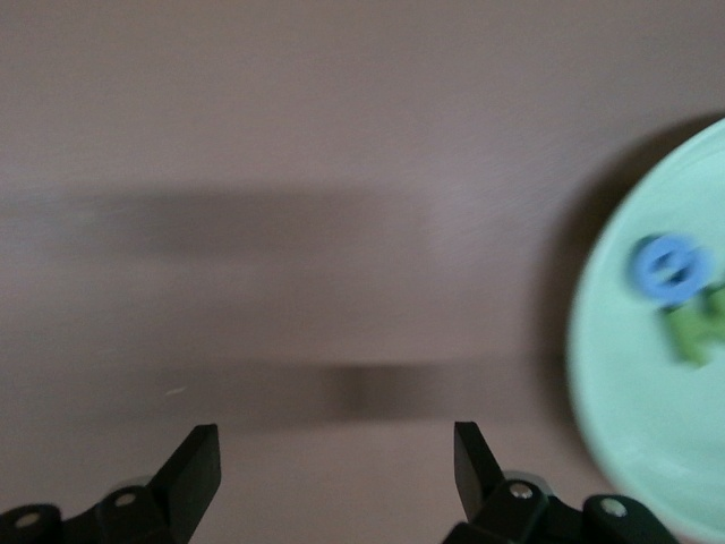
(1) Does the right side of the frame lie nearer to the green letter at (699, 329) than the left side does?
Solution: Yes
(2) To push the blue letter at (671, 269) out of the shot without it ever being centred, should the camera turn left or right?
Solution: Left
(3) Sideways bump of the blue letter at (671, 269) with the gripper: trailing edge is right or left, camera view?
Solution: Left
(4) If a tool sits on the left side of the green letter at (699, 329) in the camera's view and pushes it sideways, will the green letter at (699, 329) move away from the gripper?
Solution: Yes
